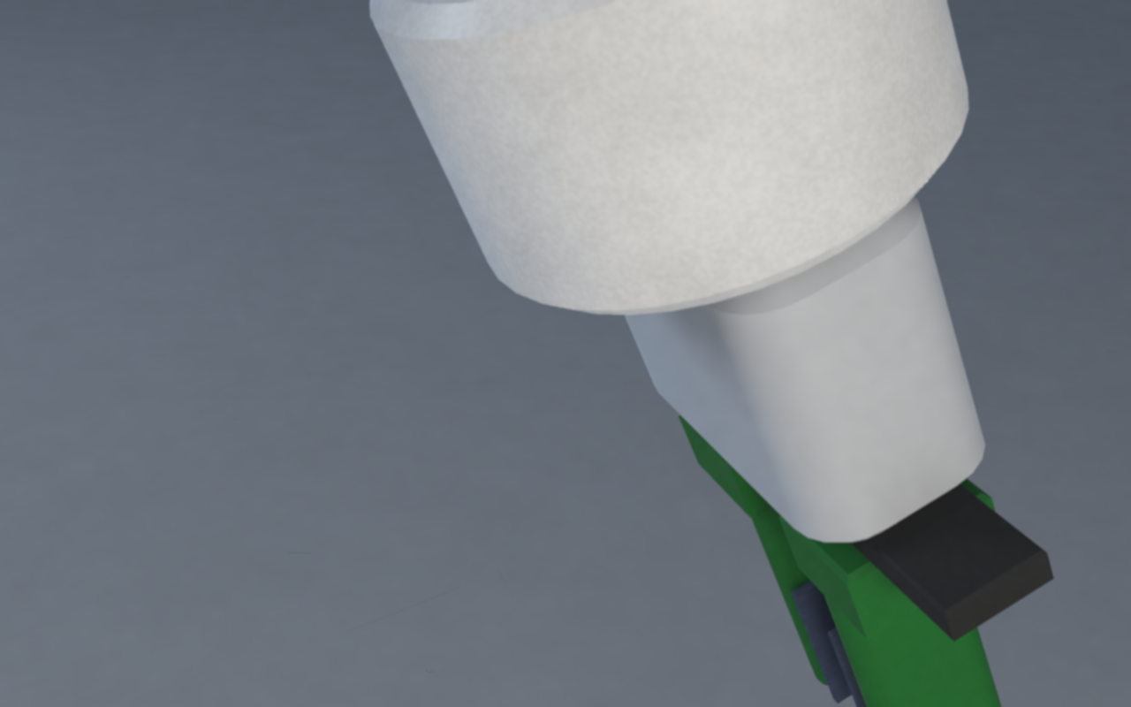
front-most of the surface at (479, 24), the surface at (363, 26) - the surface at (479, 24)
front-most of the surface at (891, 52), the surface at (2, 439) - the surface at (891, 52)
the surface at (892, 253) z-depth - 7.0 in
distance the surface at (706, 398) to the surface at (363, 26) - 96.5 in
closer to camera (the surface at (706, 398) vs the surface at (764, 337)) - the surface at (764, 337)
